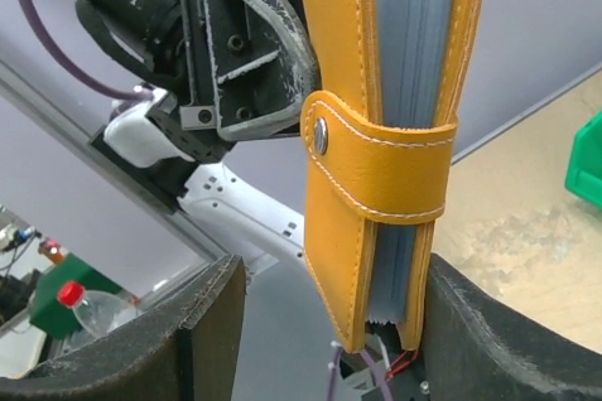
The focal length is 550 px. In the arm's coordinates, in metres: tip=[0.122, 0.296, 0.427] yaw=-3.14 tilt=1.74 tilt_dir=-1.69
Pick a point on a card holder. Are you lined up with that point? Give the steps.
Card holder: at (379, 165)
Going straight down, the gripper lands: below the image
Gap right in the image ≈ 0.033 m
Gap up in the image ≈ -0.014 m (as if seen from straight overhead; perspective puts the point's pixel above the landing spot)
Image right, in the arm's axes = (cos(yaw), sin(yaw)) = (cos(-3.14), sin(-3.14)) = (-1.000, -0.002)
Image up, in the arm's axes = (-sin(yaw), cos(yaw)) = (0.002, -1.000)
Move = gap right × image right + gap up × image up = 0.033 × (-1.000, -0.002) + (-0.014) × (0.002, -1.000) = (-0.033, 0.014) m
Target = tip + move = (0.122, 0.296) + (-0.033, 0.014) = (0.089, 0.310) m
Length of the move = √((-0.033)² + 0.014²) = 0.036 m
Lined up (within 0.02 m)? 0.036 ≥ 0.02, so no
